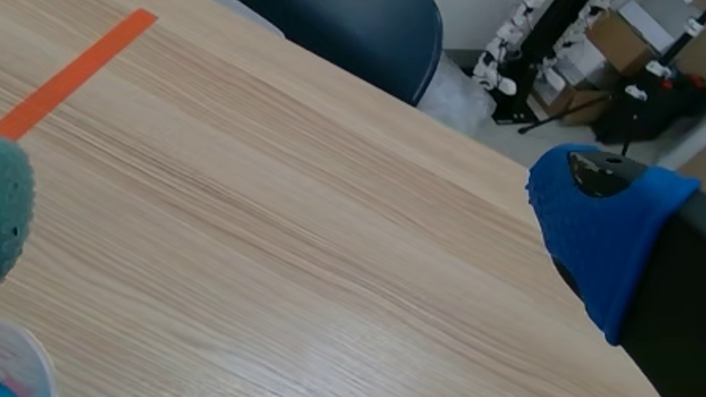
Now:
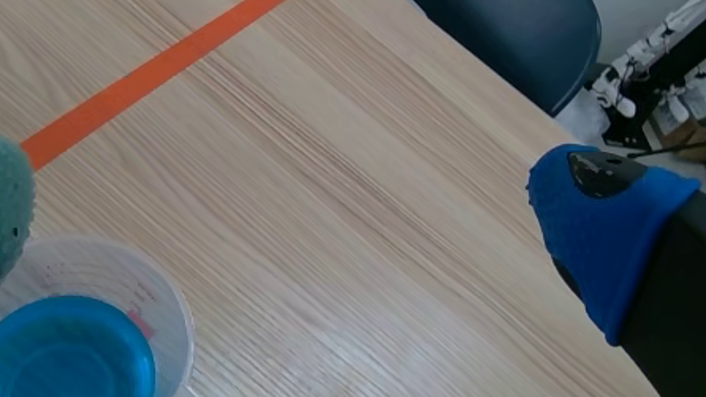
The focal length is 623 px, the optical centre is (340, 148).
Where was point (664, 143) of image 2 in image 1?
[549, 112]
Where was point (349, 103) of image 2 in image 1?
[210, 129]
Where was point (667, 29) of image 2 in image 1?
[527, 7]
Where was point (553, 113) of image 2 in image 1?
[414, 102]
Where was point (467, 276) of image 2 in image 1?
[351, 270]
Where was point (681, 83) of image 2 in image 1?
[552, 54]
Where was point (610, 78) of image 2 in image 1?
[487, 62]
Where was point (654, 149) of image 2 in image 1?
[541, 120]
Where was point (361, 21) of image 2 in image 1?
[212, 49]
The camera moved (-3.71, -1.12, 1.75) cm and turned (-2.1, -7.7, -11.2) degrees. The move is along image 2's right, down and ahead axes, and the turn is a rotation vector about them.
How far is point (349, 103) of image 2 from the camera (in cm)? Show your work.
Match in image 1: (210, 129)
Lens distortion: small
Without the rotation = (210, 129) rotated by (2.1, 7.7, 11.2) degrees = (303, 90)
Disparity in x = 303 - 349 = -46 px
Pixels from centre = 303 - 340 = -37 px
Depth = (focal length * move right - pixels from centre * move ahead) / disparity = (623 * (-3.71) - (-37) * 1.75) / (-46) = (-2311.33 - (-64.75)) / (-46) = -2246.58 / (-46) = 48.8 cm
